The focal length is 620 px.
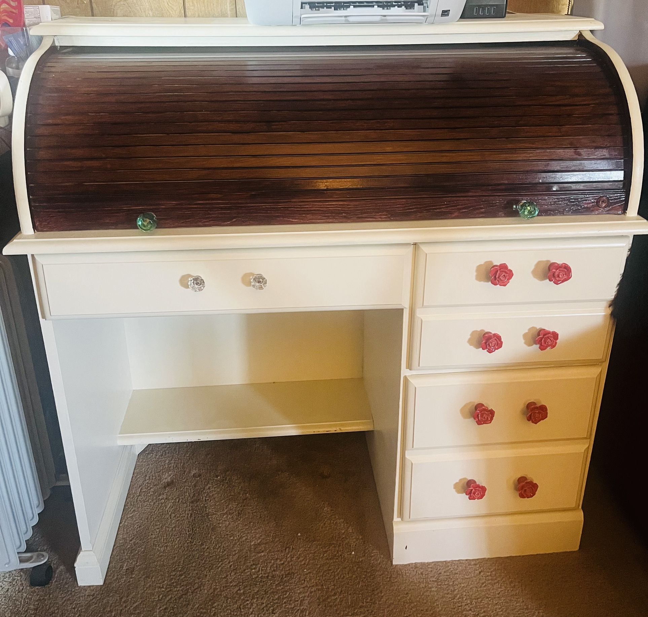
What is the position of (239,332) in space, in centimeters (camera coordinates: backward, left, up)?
(-179, 24, -7)

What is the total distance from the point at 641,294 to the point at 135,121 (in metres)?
1.12

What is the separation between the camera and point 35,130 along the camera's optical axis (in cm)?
110

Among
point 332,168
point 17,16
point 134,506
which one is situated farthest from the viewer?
point 134,506

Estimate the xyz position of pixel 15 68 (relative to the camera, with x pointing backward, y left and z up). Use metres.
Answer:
(-1.34, 0.67, 0.52)

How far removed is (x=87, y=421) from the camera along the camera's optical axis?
4.52ft

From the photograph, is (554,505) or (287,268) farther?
(554,505)

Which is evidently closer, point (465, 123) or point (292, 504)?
point (465, 123)

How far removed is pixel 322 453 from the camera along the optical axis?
1.83 meters

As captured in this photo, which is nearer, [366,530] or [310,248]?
[310,248]

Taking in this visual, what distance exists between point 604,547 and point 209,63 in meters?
1.44

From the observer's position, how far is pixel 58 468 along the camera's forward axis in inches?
65.7

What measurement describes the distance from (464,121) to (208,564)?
1.14 metres

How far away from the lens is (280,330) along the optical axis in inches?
70.6

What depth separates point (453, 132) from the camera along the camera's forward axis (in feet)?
3.77

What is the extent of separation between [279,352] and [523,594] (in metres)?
0.89

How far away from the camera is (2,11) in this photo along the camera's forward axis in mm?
1330

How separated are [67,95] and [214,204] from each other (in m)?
0.34

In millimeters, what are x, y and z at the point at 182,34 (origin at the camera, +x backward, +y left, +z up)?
(-1247, 285, 554)

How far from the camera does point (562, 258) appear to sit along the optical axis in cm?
118

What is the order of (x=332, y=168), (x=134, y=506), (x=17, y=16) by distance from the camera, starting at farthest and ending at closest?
1. (x=134, y=506)
2. (x=17, y=16)
3. (x=332, y=168)

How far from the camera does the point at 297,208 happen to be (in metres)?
1.13

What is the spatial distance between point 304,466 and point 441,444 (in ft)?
1.82
